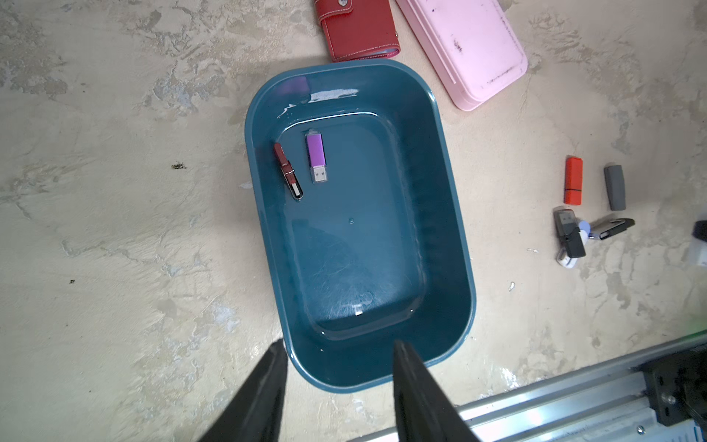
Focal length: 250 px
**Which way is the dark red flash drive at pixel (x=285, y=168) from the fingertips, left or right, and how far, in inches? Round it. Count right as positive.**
-2

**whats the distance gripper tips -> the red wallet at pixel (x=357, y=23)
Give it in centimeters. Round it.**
29

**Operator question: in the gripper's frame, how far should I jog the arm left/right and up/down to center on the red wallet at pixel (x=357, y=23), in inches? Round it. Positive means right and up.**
1, 5

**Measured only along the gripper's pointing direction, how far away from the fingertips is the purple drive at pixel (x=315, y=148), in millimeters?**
193

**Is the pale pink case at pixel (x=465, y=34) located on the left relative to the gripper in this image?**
no

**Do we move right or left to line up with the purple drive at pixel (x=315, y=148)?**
left

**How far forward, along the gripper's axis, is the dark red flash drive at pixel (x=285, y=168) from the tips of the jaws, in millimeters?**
169

